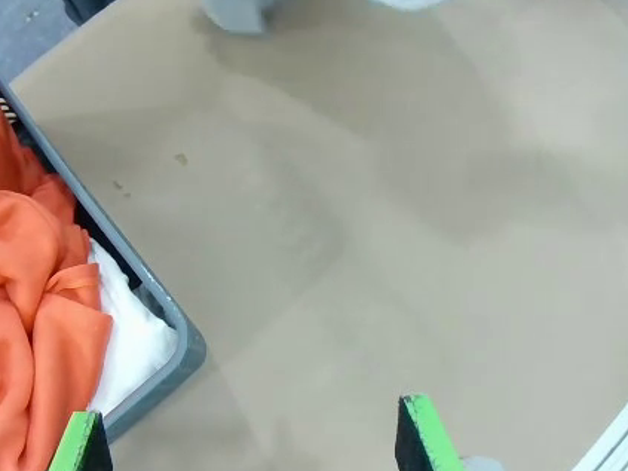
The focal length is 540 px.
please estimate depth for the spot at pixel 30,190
about 12.5 inches
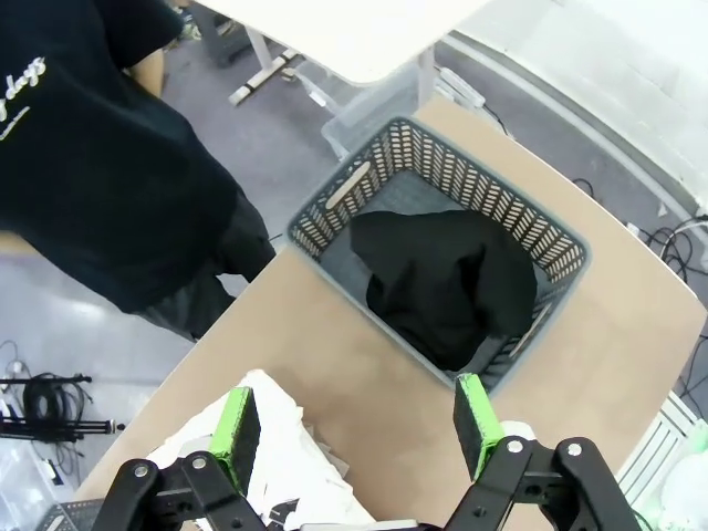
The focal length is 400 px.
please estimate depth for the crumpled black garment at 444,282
about 14.4 inches
